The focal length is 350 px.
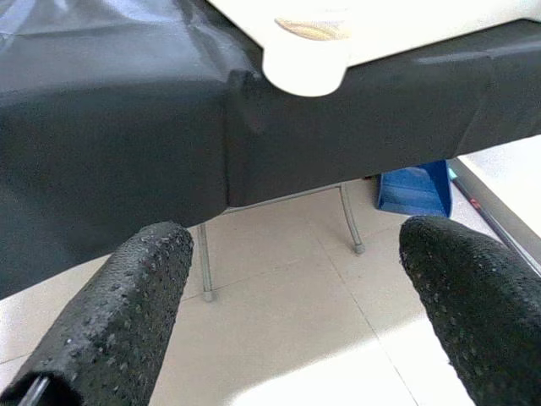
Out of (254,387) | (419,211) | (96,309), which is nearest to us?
(96,309)

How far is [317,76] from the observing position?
0.209 meters

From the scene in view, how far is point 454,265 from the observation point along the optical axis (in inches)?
3.05

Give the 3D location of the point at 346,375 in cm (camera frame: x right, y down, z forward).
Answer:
(17.2, 40.9, 81.0)

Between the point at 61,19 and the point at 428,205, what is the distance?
40.53 inches

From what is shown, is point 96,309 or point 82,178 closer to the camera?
point 96,309

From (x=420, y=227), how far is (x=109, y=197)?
0.657 feet

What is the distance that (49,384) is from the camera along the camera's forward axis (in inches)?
2.00

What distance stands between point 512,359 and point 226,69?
0.718ft

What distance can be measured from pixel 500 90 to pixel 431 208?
0.784 meters

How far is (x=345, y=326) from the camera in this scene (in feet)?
2.904

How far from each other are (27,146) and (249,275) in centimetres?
79.6

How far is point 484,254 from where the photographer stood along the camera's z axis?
0.237ft

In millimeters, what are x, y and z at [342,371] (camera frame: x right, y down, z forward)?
(165, 403, 813)

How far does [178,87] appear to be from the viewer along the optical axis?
0.216 m

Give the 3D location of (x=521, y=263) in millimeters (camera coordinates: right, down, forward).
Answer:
(50, 12, 69)

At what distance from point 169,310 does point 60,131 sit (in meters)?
0.165

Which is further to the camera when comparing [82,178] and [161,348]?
[82,178]

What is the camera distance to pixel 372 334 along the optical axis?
88.2cm

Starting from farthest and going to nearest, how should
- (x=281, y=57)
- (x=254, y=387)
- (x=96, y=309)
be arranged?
(x=254, y=387)
(x=281, y=57)
(x=96, y=309)

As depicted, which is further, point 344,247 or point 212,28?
point 344,247

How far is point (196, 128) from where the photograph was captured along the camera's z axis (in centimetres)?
22.8

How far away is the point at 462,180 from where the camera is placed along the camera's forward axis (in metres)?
1.156
